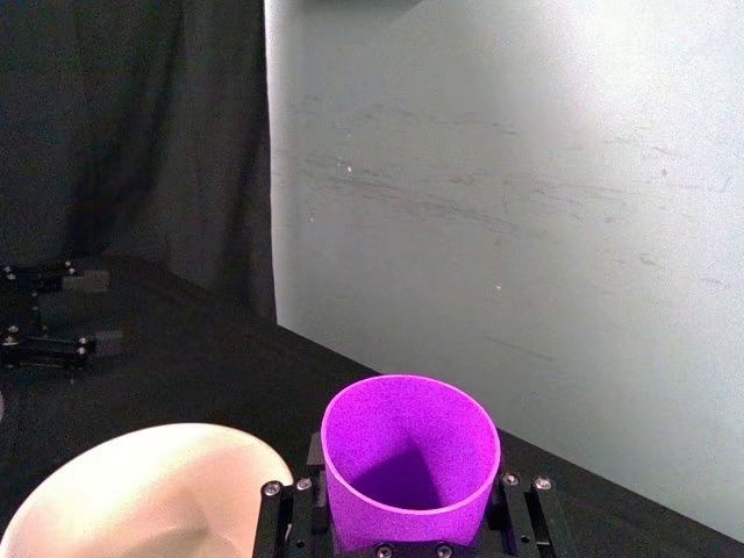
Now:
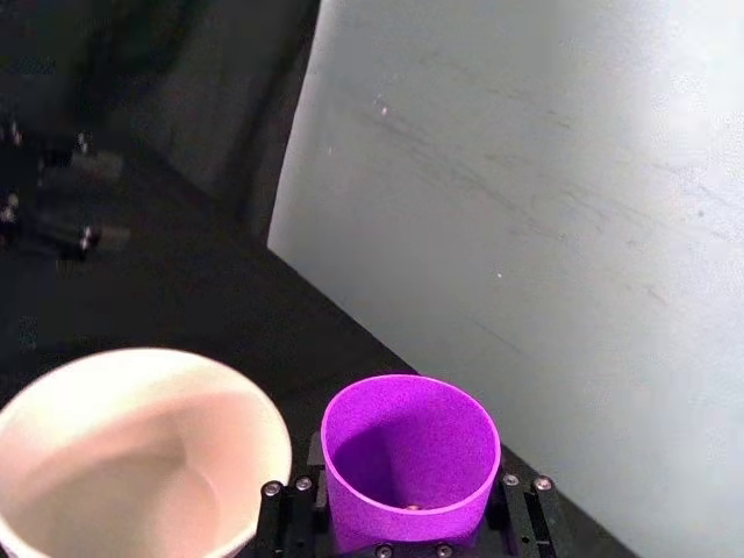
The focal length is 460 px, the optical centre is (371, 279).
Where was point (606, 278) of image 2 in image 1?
[598, 259]
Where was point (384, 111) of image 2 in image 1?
[349, 169]
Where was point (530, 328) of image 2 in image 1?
[544, 329]
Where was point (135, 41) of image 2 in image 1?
[115, 173]
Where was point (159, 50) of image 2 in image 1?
[138, 175]
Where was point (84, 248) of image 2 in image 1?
[82, 355]
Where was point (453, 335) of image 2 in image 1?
[474, 358]
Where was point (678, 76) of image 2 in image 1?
[596, 59]
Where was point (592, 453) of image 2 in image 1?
[647, 439]
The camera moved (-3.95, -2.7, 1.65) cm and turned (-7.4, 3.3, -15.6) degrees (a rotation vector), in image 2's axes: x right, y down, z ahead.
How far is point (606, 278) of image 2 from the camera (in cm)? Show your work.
Same point in image 1: (598, 259)
Lens distortion: small
With the camera's turn undone = (598, 259) rotated by (7.4, -3.3, 15.6) degrees = (572, 258)
Disparity in x = 572 - 606 = -34 px
Pixels from centre = 572 - 371 = 201 px
Depth = (focal length × move right - pixels from centre × move ahead) / disparity = (460 × (-3.95) - 201 × 1.65) / (-34) = (-1817 - 331.65) / (-34) = -2148.65 / (-34) = 63.2 cm
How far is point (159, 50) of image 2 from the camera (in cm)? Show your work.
Same point in image 1: (138, 175)
Lens distortion: small
With the camera's turn undone = (138, 175) rotated by (7.4, -3.3, 15.6) degrees = (140, 38)
Disparity in x = 140 - 159 = -19 px
Pixels from centre = 140 - 371 = -231 px
Depth = (focal length × move right - pixels from centre × move ahead) / disparity = (460 × (-3.95) - (-231) × 1.65) / (-19) = (-1817 - (-381.15)) / (-19) = -1435.85 / (-19) = 75.6 cm
